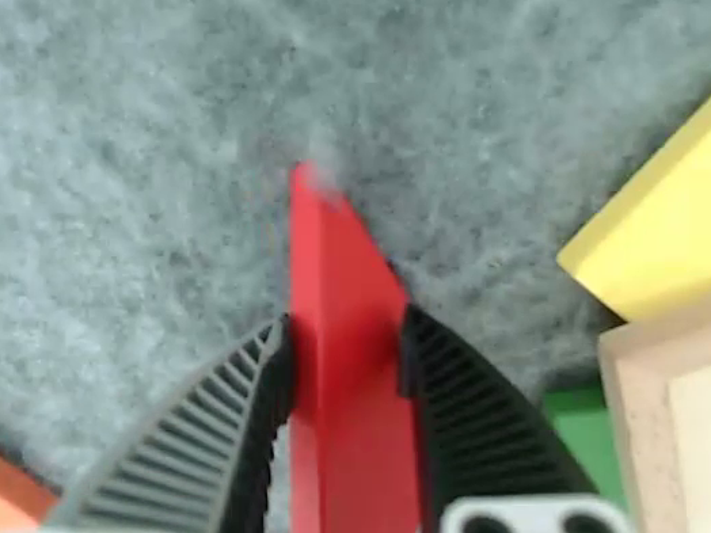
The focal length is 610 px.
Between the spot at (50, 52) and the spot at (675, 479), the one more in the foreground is the spot at (50, 52).
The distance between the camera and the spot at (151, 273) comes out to 12 cm.
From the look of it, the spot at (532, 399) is 14 cm from the camera.
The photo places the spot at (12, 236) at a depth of 12 cm.
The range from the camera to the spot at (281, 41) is 11 cm.
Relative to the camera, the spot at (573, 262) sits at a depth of 12 cm.
